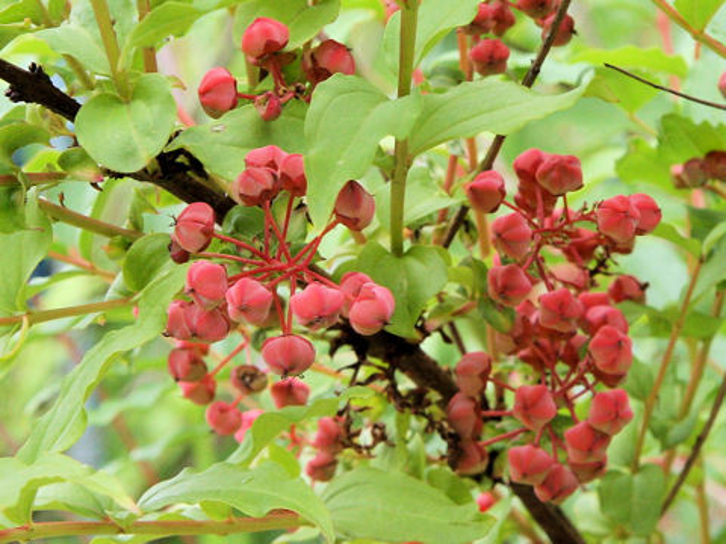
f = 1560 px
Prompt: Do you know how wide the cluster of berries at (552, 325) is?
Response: Width-wise, the cluster of berries at (552, 325) comes in at 2.7 cm.

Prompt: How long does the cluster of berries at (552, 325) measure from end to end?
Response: The span of the cluster of berries at (552, 325) along its longest direction is 5.6 cm.

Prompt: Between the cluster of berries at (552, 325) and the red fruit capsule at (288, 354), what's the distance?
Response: Measured in 3D, the distance from the cluster of berries at (552, 325) to the red fruit capsule at (288, 354) is 5.3 cm.

